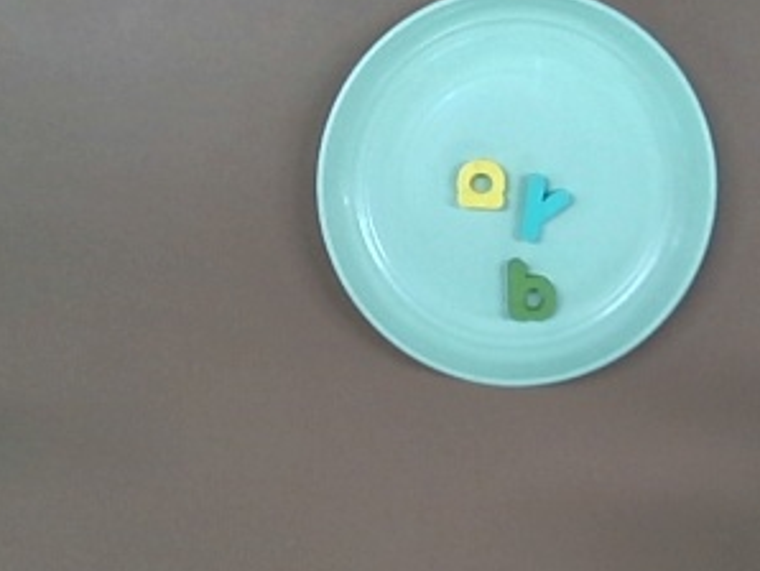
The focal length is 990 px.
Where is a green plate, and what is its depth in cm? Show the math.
Position in the image: (516, 268)
Endpoints: (317, 184), (715, 184)
Size in pixels = 715 - 317 = 398 px
Actual size: about 19.9 cm
Distance = focal length * actual size / size in pixels = 990 * 19.9 / 398 = 49.5 cm
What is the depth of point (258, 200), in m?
0.523
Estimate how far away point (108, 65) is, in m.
0.510
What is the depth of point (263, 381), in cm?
54.3
